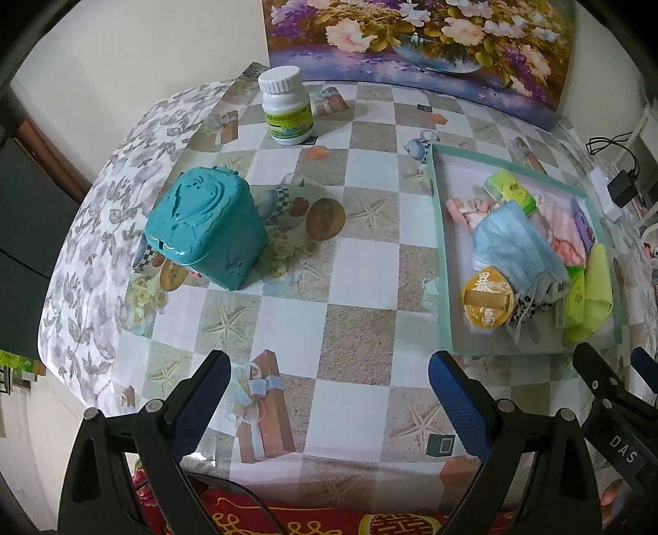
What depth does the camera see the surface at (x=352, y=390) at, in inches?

7.7 inches

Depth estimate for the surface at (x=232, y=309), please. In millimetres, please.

228 millimetres

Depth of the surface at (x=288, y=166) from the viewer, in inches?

11.2 inches

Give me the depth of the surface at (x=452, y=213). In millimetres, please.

224 millimetres

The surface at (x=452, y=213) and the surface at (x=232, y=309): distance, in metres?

0.235 metres

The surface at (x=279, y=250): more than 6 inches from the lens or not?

Yes

